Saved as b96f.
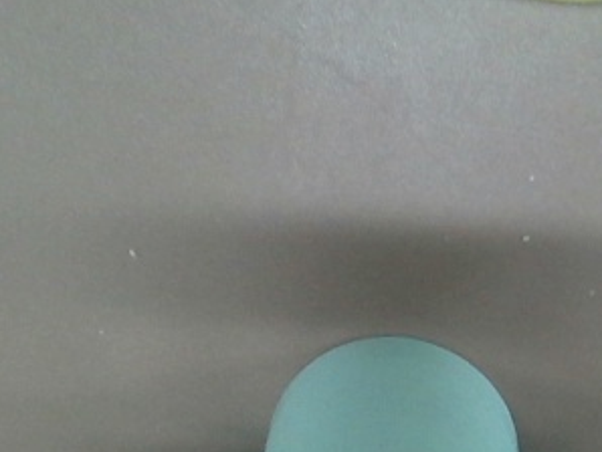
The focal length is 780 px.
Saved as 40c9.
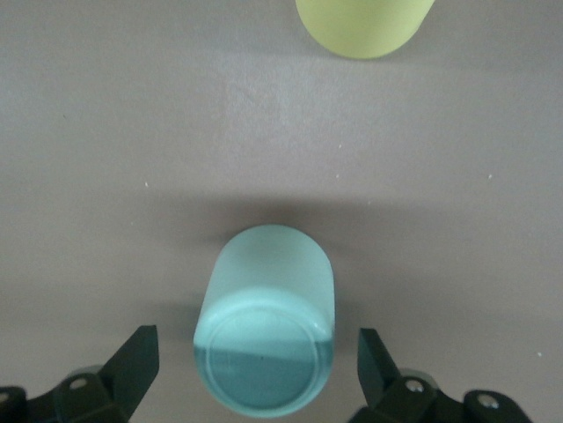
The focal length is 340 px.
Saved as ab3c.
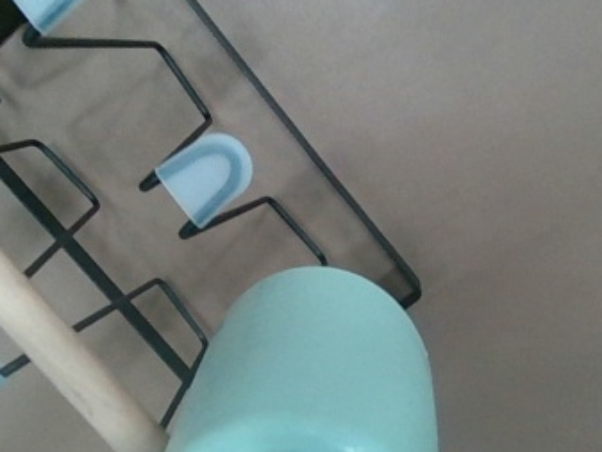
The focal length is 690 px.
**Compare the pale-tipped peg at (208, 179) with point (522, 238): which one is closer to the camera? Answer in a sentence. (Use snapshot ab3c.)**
Comparing the pale-tipped peg at (208, 179) with point (522, 238), the nearer to the camera is the pale-tipped peg at (208, 179).

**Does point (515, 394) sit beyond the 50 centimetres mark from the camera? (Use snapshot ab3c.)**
No.

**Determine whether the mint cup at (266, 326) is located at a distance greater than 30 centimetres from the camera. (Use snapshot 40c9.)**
No.

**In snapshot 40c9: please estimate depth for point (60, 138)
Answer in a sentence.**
In camera coordinates, point (60, 138) has a depth of 20.3 centimetres.

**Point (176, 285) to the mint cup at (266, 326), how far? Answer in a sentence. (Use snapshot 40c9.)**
The estimated distance from the mint cup at (266, 326) to point (176, 285) is 10.7 centimetres.

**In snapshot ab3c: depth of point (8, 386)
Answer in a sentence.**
The camera is separated from point (8, 386) by 38.9 centimetres.

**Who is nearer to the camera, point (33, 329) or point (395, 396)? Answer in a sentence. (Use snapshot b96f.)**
Measured from the camera, the closer of point (33, 329) and point (395, 396) is point (395, 396).

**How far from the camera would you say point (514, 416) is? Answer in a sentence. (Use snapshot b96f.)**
Looking through the camera, point (514, 416) is about 22.2 centimetres away.

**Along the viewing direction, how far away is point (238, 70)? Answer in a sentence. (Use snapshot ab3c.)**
Point (238, 70) lies at roughly 33.7 centimetres from the camera.

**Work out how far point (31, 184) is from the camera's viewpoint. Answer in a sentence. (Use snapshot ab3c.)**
Measured from the camera, point (31, 184) is 36.0 centimetres away.

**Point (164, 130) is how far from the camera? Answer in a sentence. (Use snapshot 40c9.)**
In camera coordinates, point (164, 130) has a depth of 20.0 centimetres.

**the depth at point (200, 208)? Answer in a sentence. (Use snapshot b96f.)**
The estimated depth of point (200, 208) from the camera is 23.2 centimetres.

